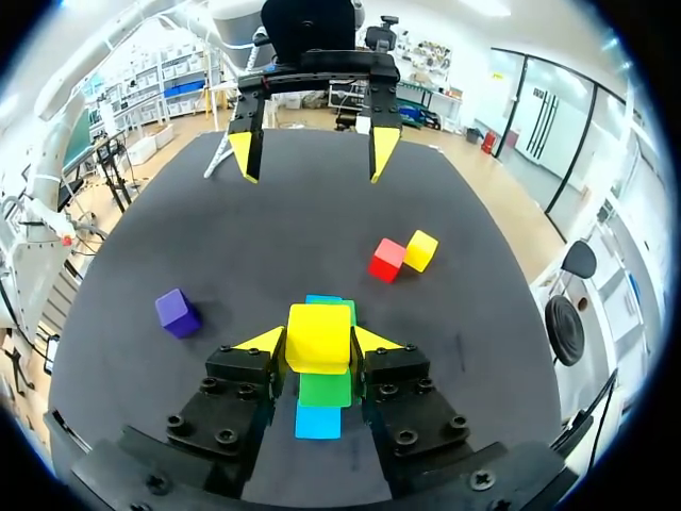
Can you tell how far pixel x=322, y=110 is from the camera in meters? Roughly is fine.
Answer:
3.25
Pixel x=267, y=125 — depth in meters? Roughly is fine.
Answer:
2.47
Which is nearest the camera out of pixel x=337, y=159 and pixel x=178, y=284?
Answer:
pixel x=178, y=284
Which lies at a shorter distance from the camera: pixel x=478, y=340 or pixel x=296, y=333?
Answer:
pixel x=296, y=333
Between pixel x=478, y=340 and pixel x=322, y=110, what's the distance in meters? Roughly is fine.
Answer:
3.89
What's the depth to pixel x=264, y=160 in meters? Roughly is fine.
Answer:
0.39
I'm wondering how far pixel x=178, y=284 is from pixel x=337, y=159. (in meters) Roughly is fine.
Answer:
0.35
